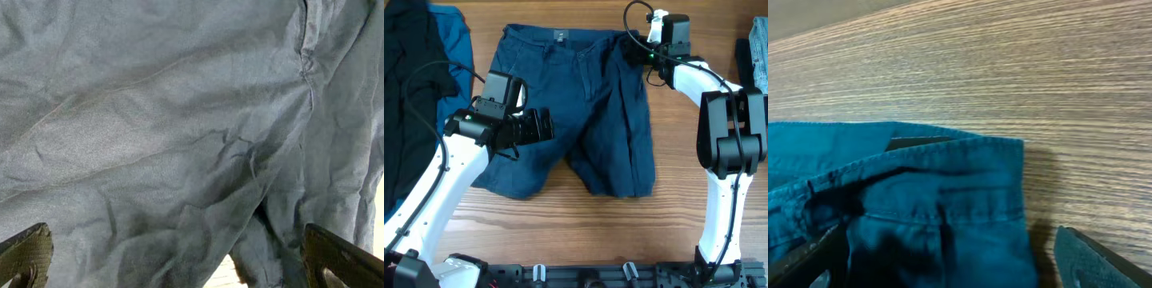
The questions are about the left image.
<question>Of the wrinkled fabric seen at (162,120) and the spot at (368,186), which lies nearer to the camera?</question>
<answer>the wrinkled fabric seen at (162,120)</answer>
<question>What's farther from the viewpoint: the spot at (4,72) or the spot at (317,234)?</question>
<answer>the spot at (4,72)</answer>
<question>The spot at (57,171) nearer to the lens than the spot at (373,118)?</question>
<answer>yes</answer>
